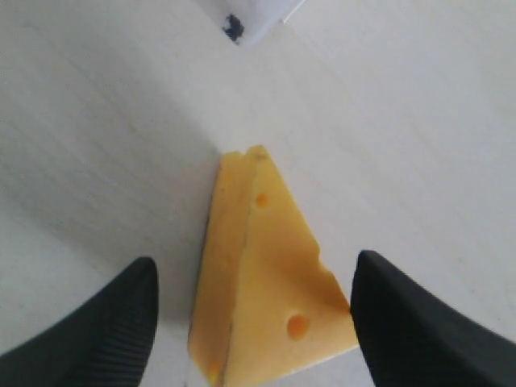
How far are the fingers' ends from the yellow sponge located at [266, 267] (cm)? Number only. 1.3
